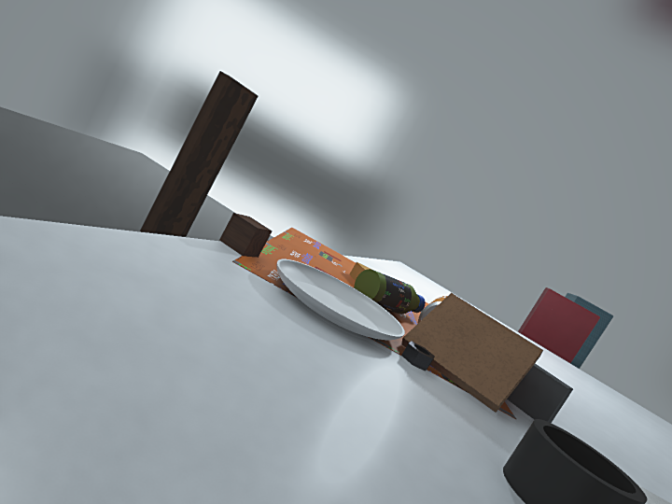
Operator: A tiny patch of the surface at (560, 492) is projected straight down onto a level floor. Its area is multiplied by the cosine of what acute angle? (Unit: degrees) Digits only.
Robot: 90
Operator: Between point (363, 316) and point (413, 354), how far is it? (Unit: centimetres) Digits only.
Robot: 10.3
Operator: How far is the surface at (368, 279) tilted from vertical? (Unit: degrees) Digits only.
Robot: 0
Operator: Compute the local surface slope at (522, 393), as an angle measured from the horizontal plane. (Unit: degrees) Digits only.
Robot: 90
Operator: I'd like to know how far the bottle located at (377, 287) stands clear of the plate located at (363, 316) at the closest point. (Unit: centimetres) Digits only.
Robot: 3.2
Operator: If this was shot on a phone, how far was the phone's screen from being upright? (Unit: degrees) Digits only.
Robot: 8
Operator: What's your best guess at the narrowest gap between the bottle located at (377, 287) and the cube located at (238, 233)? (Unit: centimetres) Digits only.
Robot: 16.6
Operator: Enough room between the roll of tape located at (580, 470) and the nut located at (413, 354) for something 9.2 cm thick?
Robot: Yep.
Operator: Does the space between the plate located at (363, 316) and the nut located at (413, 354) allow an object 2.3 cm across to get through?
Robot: Nope.
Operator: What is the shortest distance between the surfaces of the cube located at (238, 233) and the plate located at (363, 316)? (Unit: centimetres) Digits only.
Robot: 3.7
